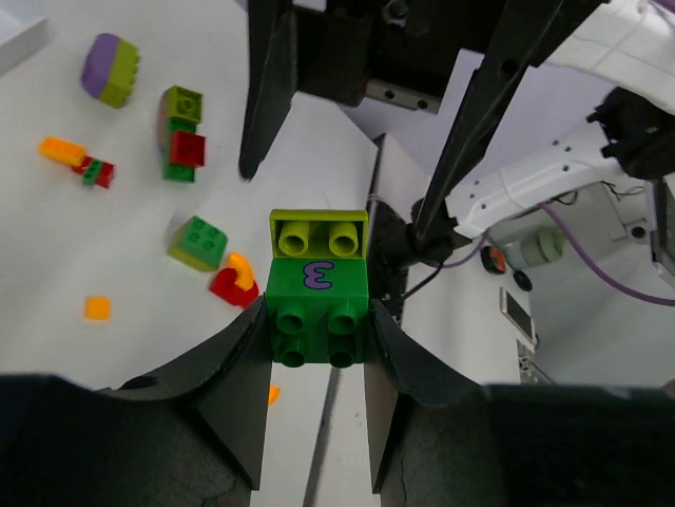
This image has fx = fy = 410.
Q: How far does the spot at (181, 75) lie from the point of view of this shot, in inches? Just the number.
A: 19.9
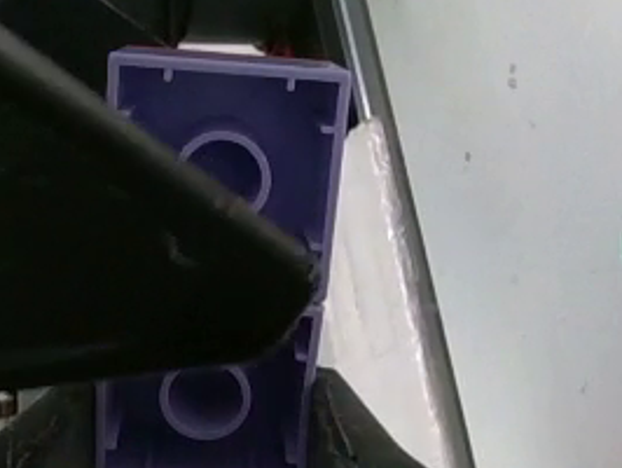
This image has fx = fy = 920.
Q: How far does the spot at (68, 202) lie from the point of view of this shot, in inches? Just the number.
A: 3.3
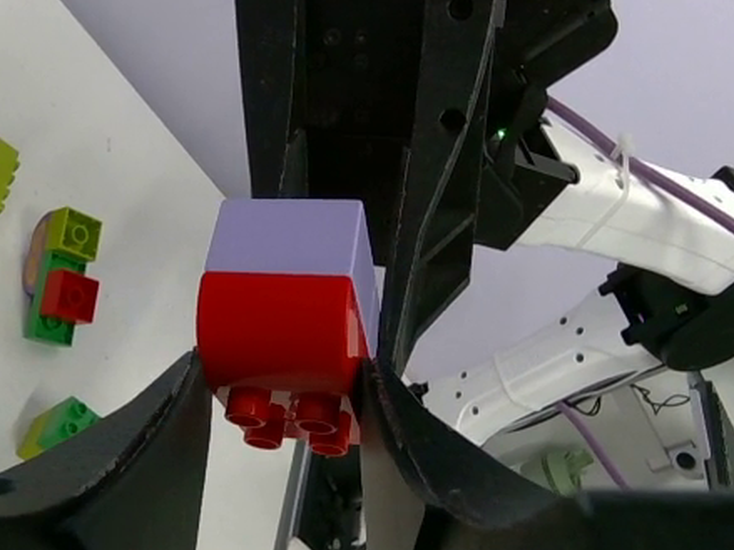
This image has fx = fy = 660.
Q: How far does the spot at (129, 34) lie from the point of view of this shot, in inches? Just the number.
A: 28.4
